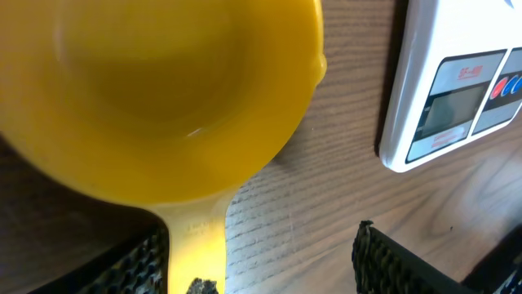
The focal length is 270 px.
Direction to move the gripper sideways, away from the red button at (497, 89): left.
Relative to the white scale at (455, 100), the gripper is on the left.
